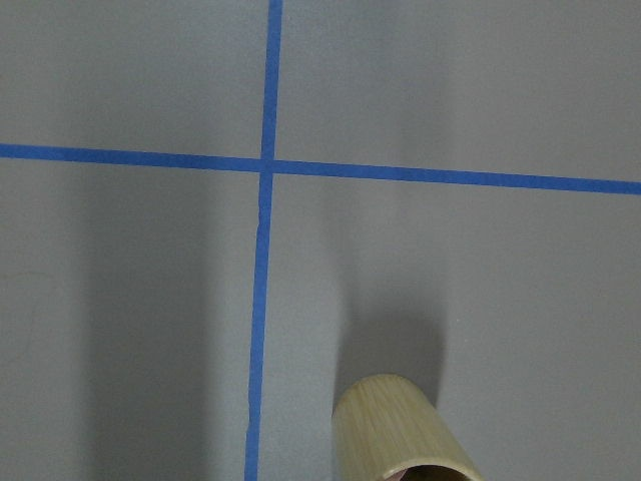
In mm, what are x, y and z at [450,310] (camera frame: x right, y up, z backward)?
(101, -56, -363)

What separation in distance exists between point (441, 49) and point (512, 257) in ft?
0.56

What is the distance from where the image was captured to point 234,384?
0.36 metres

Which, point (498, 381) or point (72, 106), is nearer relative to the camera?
point (72, 106)

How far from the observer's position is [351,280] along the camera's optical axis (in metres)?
0.36

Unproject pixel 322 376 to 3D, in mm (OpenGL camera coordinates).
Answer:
(0, -107, -360)

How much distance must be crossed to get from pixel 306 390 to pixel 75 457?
18.3 cm

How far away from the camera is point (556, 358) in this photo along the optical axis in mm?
371

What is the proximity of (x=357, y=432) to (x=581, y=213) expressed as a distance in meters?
0.24

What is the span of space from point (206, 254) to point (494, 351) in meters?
0.24

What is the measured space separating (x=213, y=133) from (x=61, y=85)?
11.4 cm

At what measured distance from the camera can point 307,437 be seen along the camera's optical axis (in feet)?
1.19

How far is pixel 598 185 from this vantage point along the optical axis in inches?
14.34

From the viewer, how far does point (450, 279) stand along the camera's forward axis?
0.36 meters

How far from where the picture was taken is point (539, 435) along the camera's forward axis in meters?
0.37

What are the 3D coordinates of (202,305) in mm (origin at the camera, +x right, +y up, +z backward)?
(-90, -50, -352)

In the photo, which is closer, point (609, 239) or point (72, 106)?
point (72, 106)

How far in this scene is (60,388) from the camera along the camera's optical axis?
348mm

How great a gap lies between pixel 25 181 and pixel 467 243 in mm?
335

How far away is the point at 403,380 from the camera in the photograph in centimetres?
35.4
